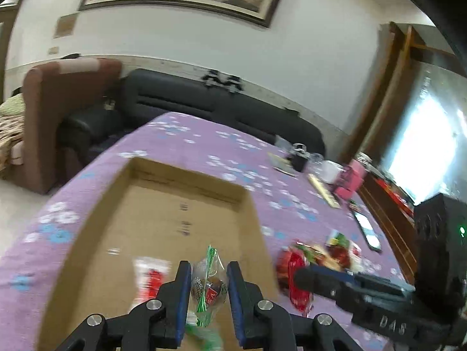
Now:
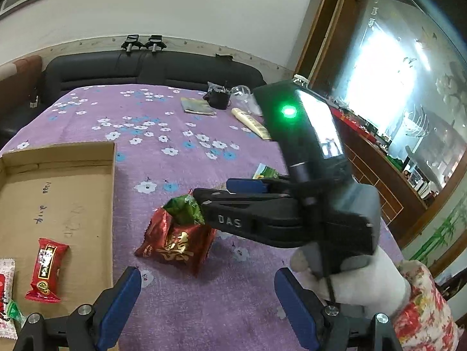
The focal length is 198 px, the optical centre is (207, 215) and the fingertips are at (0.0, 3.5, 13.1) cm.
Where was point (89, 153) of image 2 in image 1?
[220, 188]
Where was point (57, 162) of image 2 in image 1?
[187, 185]
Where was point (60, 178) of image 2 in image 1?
[191, 200]
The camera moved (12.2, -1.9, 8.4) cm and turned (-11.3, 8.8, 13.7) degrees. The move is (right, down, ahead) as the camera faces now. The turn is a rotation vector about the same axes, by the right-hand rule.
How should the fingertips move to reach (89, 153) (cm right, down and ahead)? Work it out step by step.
Same point in image 1: (220, 188)
Lens distortion: too large to triangulate
Depth by eye ≈ 22.7 cm
Right of the camera ≈ -16.3 cm
Down from the camera ≈ -8.4 cm
Offset = (right, down, depth) - fingertips = (-16.3, -8.4, 22.7) - (0.0, 3.5, 13.1) = (-16.3, -11.9, 9.6) cm
Between the fingers? no
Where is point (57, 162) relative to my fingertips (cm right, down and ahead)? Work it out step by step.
Same point in image 1: (187, 185)
Lens distortion: too large to triangulate
Depth by eye ≈ 21.5 cm
Right of the camera ≈ -21.5 cm
Down from the camera ≈ -7.5 cm
Offset = (right, down, depth) - fingertips = (-21.5, -7.5, 21.5) - (0.0, 3.5, 13.1) = (-21.5, -11.0, 8.4) cm
Between the fingers? no
